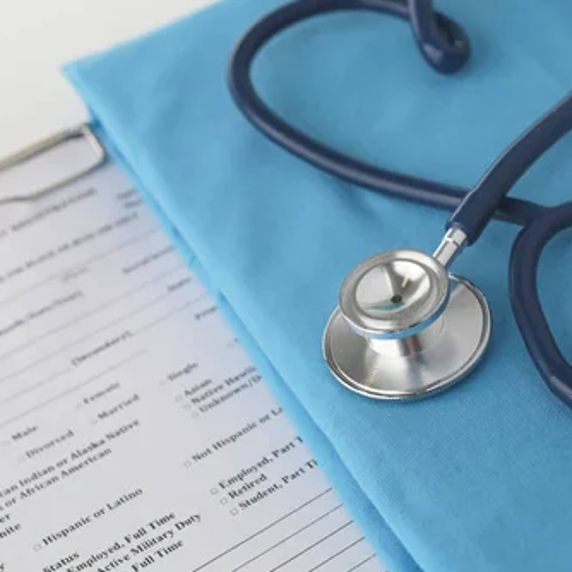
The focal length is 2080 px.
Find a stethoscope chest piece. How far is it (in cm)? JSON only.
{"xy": [405, 327], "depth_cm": 56.1}
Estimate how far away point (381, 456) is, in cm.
56.5
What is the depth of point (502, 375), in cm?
57.2
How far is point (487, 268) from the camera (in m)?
0.595
